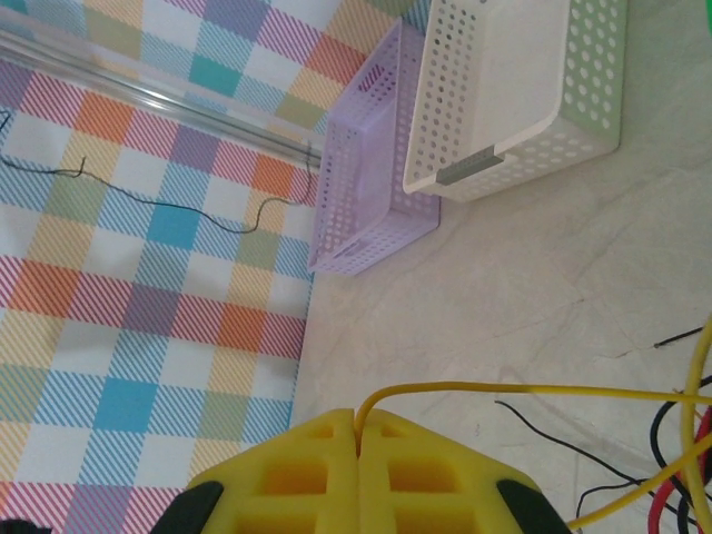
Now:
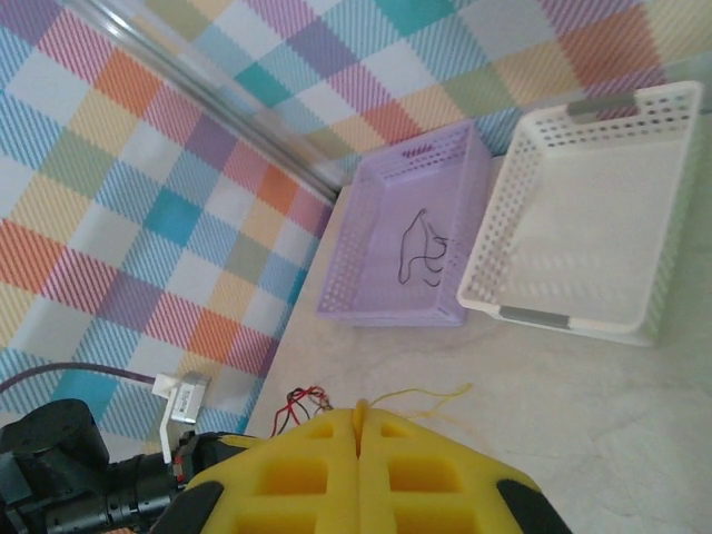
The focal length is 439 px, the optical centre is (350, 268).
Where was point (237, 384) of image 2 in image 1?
[276, 370]
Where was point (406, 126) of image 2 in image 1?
[350, 57]
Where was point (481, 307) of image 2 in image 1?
[421, 185]
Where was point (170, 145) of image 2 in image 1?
[156, 160]
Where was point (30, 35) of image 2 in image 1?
[12, 102]
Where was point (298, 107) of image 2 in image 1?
[253, 84]
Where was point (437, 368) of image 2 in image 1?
[424, 280]
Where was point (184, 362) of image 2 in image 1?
[217, 357]
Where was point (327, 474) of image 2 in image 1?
on the gripper
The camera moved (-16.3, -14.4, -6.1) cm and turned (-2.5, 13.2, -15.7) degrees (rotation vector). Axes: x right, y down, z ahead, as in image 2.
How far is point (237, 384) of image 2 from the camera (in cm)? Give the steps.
Same point in image 1: (276, 370)
Lens distortion: small
Corrected for the turn = (276, 370) rotated by (2.5, -13.2, 15.7) degrees = (143, 317)
Parallax in x = 143 − 237 = -94 px
Pixels from centre = 143 − 350 = -207 px
Depth = (focal length × move right − pixels from centre × move ahead) / parallax = (439 × (-16.3) − (-207) × (-6.1)) / (-94) = (-7155.7 − 1262.7) / (-94) = -8418.4 / (-94) = 89.6 cm
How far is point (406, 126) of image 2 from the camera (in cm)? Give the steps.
Same point in image 1: (350, 57)
Lens distortion: small
Corrected for the turn = (350, 57) rotated by (2.5, -13.2, 15.7) degrees = (310, 25)
Parallax in y = 25 − 126 = -101 px
Pixels from centre = 25 − 268 = -243 px
Depth = (focal length × move down − pixels from centre × move ahead) / parallax = (439 × (-14.4) − (-243) × (-6.1)) / (-101) = (-6321.6 − 1482.3) / (-101) = -7803.9 / (-101) = 77.3 cm
